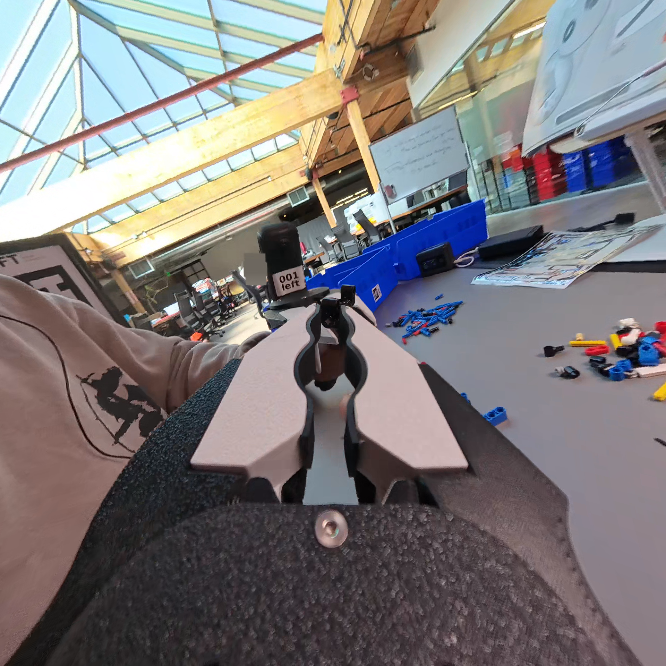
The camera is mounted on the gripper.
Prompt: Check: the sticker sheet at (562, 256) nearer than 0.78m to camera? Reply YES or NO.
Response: YES.

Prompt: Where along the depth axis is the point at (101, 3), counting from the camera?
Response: Approximately 4.02m.

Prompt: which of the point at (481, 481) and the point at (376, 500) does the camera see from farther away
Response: The point at (376, 500).

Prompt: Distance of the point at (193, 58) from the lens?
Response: Approximately 4.99m.

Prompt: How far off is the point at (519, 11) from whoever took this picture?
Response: Approximately 3.52m.

